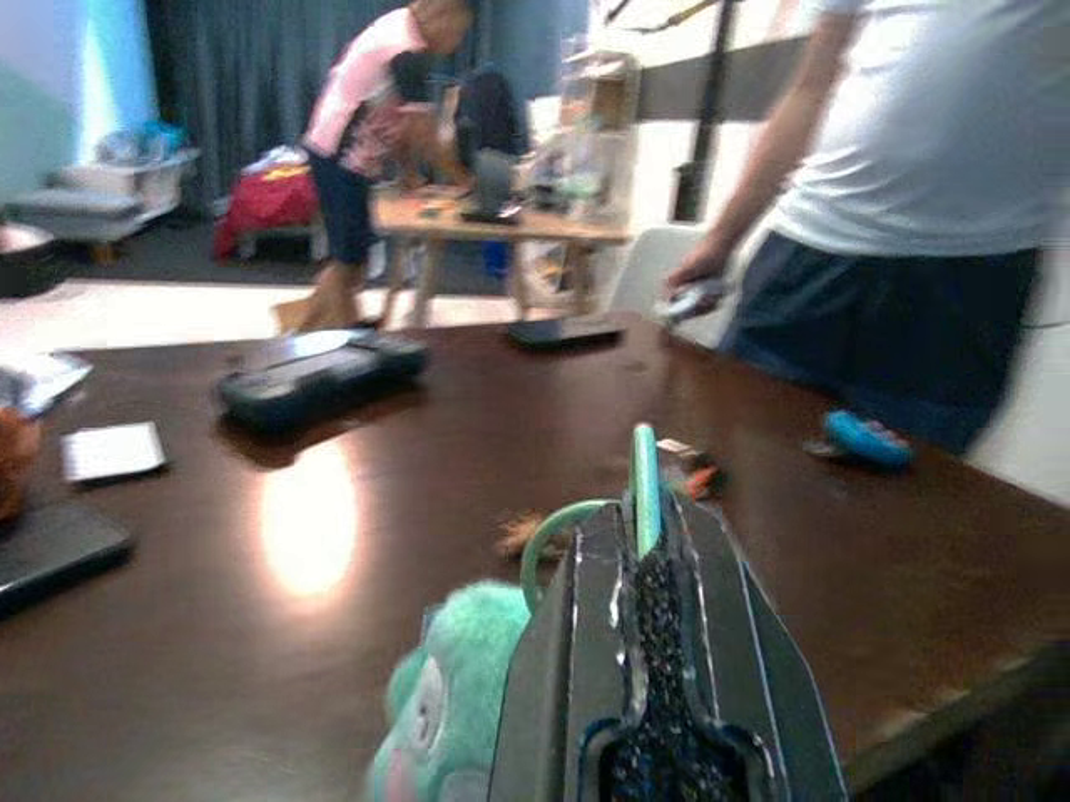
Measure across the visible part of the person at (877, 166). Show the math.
Actual size ≈ 38.3 cm
Opposite edges: (774, 110), (1039, 255)
Size in the image = √((1039 - 774)² + (255 - 110)²) = 302 px
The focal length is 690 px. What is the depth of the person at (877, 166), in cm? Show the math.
Depth = focal length · actual size / size in the image = 690 · 38.3 / 302 = 87.5 cm
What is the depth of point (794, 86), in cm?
93.4
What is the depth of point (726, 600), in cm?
8.1
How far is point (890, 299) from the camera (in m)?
0.86
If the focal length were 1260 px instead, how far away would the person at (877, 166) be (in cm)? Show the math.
Depth = focal length · actual size / size in the image = 1260 · 38.3 / 302 = 159.8 cm
